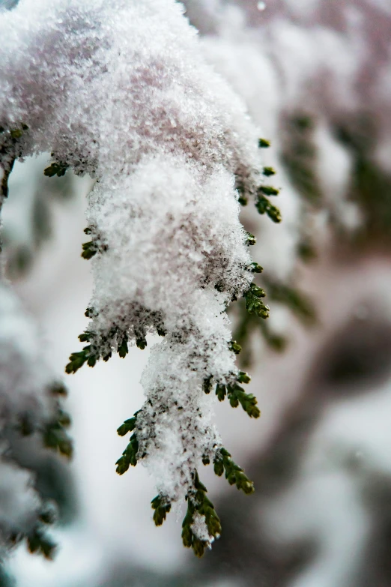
Now find how far point (x=176, y=181) is from the green sprig located at (x=203, y=510). Best guess: 7.5 cm.
Now find how far point (x=189, y=366) is from point (x=127, y=38). Best guess: 7.8 cm.
what is distance of point (x=176, y=181) to the camera 9.0 cm or so.
15 cm: is the green sprig located at (x=203, y=510) farther than that from the camera? no
Could you estimate how far point (x=189, y=366) is from the camera? Estimated at 9.9 cm.
Distance of point (x=166, y=493) from the lens? Somewhere near 10.0 cm.
